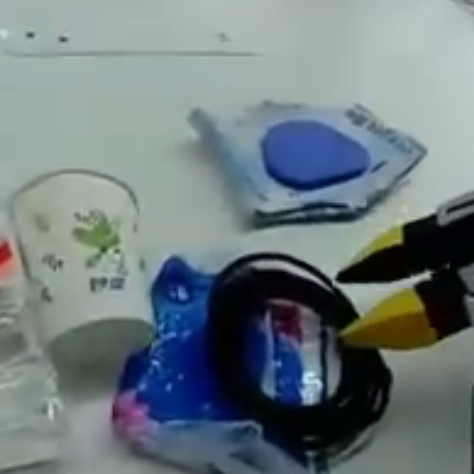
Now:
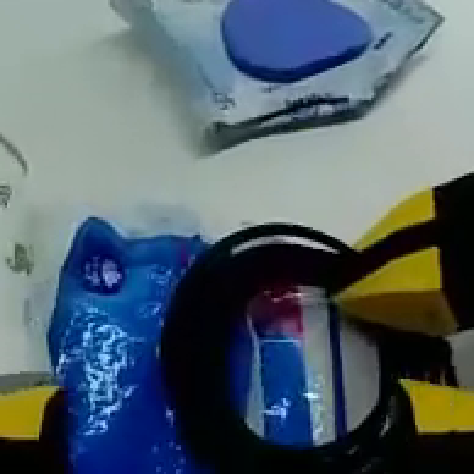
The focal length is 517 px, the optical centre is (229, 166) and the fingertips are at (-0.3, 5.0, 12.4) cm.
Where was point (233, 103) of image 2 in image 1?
[267, 200]
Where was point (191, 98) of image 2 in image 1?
[239, 193]
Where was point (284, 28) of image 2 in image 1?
[307, 151]
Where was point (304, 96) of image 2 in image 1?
[316, 200]
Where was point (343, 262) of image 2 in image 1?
[335, 300]
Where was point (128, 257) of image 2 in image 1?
[195, 284]
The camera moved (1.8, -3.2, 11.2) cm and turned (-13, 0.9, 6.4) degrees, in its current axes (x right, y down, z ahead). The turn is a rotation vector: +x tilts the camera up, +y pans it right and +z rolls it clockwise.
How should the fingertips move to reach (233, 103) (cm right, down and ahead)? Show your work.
Same point in image 1: (267, 200)
Lens distortion: small
With the camera's turn undone = (267, 200) rotated by (13, -0.9, -6.4) degrees = (256, 78)
Disparity in y = 78 − 103 = -25 px
Pixels from centre = 78 − 166 = -88 px
Depth = (focal length × move down − pixels from centre × move ahead) ÷ disparity = (517 × (-3.2) − (-88) × 11.2) ÷ (-25) = (-1654.4 − (-985.6)) ÷ (-25) = -668.8 ÷ (-25) = 26.8 cm
Right of the camera = (x − centre x) × depth ÷ focal length = (233 − 229) × 26.8 ÷ 517 = 0.2 cm
Down from the camera = (y − centre y) × depth ÷ focal length = (103 − 166) × 26.8 ÷ 517 = -3.3 cm
Offset = (right, down, depth) − fingertips = (0.2, -3.3, 26.8) − (-0.3, 5.0, 12.4) = (0.5, -8.3, 14.4) cm
Would the fingertips close on that exact spot? no
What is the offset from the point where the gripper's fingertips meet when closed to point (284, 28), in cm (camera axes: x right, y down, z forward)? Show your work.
Same point in image 1: (307, 151)
Lens distortion: small
With the camera's turn undone = (307, 151) rotated by (13, -0.9, -6.4) degrees = (292, 23)
Disparity in x = 292 − 284 = 8 px, too small to triangulate
Depth ≈ 31.2 cm
Right of the camera ≈ 3.5 cm
Down from the camera ≈ -8.6 cm
Offset = (right, down, depth) − fingertips = (3.5, -8.6, 31.2) − (-0.3, 5.0, 12.4) = (3.8, -13.6, 18.8) cm
Would the fingertips close on that exact spot? no
